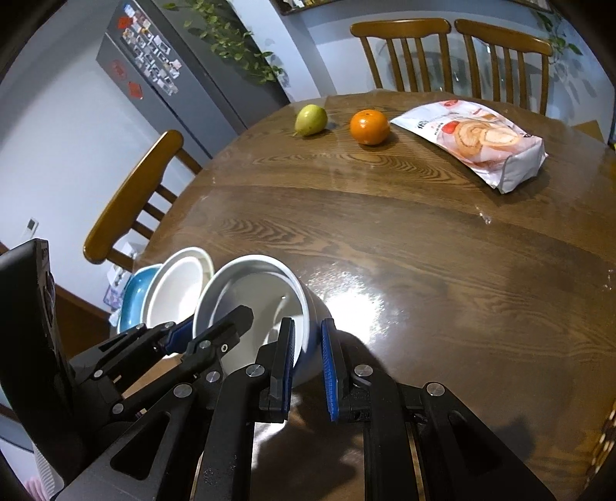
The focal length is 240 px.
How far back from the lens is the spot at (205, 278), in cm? 23.7 cm.
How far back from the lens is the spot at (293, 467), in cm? 16.1 cm.
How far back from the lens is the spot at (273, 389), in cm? 7.1 cm.
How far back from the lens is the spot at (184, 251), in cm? 28.1 cm.
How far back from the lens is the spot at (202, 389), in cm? 7.1 cm.
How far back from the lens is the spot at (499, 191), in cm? 20.6 cm.
